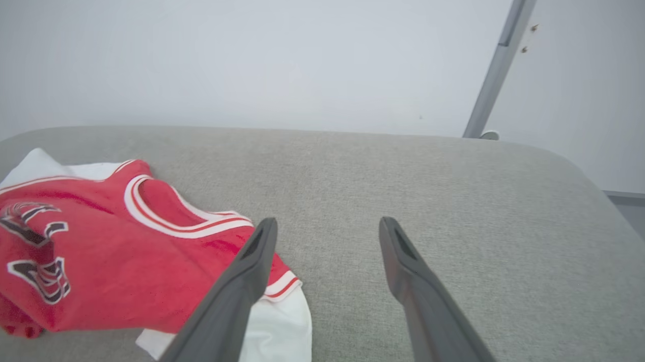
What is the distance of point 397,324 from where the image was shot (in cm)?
20.0

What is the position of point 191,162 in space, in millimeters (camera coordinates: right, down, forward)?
(-188, -27, 359)

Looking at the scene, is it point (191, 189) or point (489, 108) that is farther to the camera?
point (489, 108)

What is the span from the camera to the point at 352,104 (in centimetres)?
55.0

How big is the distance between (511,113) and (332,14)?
474mm

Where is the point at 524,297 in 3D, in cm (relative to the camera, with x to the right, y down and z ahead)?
(17.0, 9.8, 21.0)

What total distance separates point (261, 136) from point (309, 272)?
257mm

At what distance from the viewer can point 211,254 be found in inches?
8.79

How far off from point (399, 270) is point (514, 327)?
18.8 cm

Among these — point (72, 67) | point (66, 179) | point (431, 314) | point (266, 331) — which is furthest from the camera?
point (72, 67)

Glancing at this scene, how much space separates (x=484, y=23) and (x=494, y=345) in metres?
0.486

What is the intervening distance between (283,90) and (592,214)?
529 millimetres

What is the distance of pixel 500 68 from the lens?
20.80 inches

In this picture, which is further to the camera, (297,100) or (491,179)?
(297,100)

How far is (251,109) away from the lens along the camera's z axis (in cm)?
58.0

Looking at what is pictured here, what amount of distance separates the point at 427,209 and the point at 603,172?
757 mm

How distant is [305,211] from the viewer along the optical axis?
28.1cm

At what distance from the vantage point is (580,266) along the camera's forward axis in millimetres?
230

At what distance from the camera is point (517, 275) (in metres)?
0.224

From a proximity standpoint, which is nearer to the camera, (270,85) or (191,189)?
(191,189)

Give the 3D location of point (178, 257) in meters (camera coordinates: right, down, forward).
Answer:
(-0.115, 0.061, 0.200)

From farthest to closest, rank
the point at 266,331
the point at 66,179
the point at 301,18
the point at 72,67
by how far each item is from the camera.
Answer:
the point at 72,67 → the point at 301,18 → the point at 66,179 → the point at 266,331

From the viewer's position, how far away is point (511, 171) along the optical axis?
1.123ft
